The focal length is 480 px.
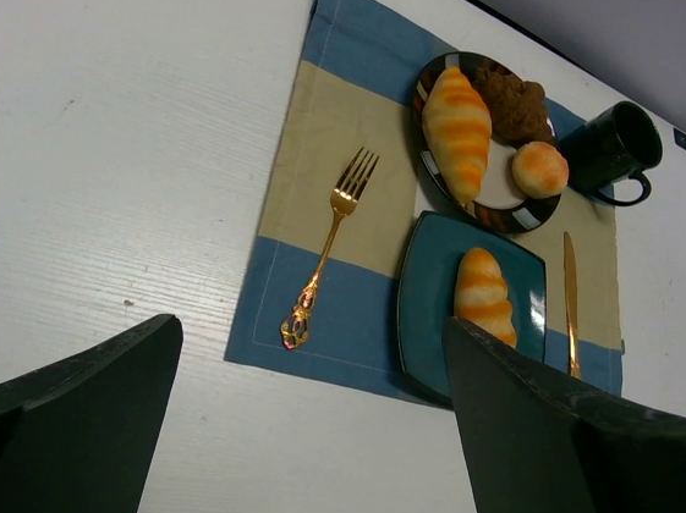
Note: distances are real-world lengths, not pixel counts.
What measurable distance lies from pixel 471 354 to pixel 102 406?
0.09 metres

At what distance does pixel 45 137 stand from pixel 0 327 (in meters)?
0.15

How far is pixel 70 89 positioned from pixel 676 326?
2.515ft

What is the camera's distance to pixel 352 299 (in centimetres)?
44.0

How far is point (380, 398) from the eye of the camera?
429 mm

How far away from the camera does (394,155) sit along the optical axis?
0.51 m

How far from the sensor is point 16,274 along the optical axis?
0.33 m

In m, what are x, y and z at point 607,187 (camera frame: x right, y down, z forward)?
(0.358, -0.093, 0.661)

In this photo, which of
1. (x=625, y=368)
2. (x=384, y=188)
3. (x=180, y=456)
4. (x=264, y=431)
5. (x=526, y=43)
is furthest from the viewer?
(x=526, y=43)

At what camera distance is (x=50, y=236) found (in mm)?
345

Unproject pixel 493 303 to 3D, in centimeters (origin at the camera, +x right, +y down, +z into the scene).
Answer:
(14.2, 4.5, 45.7)

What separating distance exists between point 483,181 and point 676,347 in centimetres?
36.8

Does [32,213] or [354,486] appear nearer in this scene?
[32,213]

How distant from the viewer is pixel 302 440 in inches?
15.25

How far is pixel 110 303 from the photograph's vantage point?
351 mm

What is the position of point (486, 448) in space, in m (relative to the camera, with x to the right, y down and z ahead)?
(0.033, 0.045, 0.110)

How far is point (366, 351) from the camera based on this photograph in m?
0.43

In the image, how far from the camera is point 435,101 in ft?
1.65

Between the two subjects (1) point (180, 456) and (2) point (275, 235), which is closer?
(1) point (180, 456)

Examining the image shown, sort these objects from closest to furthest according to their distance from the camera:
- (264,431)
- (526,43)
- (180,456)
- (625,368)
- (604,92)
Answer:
(180,456) < (264,431) < (625,368) < (526,43) < (604,92)

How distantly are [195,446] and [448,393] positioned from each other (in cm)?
22.7

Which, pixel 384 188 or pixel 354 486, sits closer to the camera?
pixel 354 486

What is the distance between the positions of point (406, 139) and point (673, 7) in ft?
1.41
